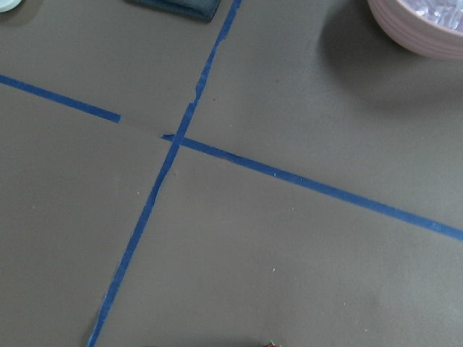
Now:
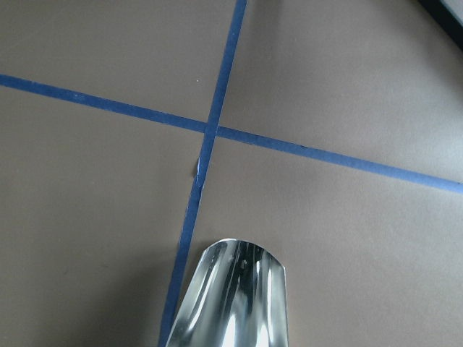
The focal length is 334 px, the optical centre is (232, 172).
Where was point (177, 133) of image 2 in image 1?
out of view
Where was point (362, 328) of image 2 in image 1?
out of view
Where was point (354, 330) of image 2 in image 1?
out of view
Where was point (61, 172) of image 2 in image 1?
[425, 297]
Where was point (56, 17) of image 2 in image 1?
[418, 155]
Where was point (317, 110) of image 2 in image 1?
out of view
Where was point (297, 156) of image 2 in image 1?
out of view
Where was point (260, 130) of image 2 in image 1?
out of view
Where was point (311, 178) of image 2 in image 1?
out of view
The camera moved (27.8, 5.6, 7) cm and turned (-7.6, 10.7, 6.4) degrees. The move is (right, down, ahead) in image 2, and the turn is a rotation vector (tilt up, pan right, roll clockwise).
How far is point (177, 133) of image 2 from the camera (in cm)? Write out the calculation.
In image 1: out of view, so can't triangulate
Depth ≈ 30.2 cm
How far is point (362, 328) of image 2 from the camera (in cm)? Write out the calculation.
In image 1: out of view, so can't triangulate
Depth ≈ 30.7 cm
